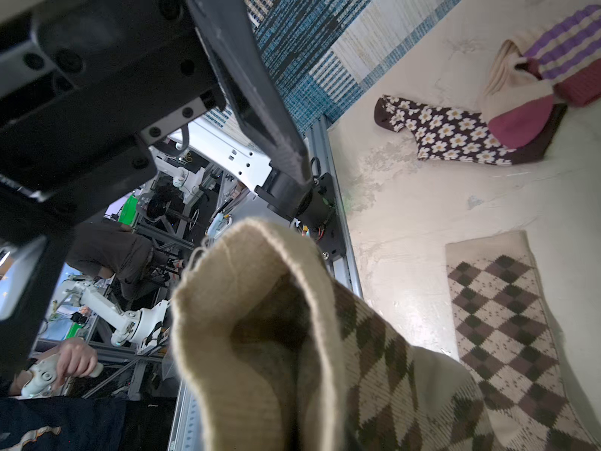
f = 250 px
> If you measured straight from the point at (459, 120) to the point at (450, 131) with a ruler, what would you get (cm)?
1.8 cm
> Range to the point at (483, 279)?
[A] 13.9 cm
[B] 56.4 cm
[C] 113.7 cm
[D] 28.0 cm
[D] 28.0 cm
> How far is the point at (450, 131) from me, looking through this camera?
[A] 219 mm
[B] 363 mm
[B] 363 mm
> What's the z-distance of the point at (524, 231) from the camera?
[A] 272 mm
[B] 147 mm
[A] 272 mm
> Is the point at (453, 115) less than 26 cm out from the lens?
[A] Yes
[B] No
[B] No
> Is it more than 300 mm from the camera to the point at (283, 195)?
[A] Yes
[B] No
[A] Yes
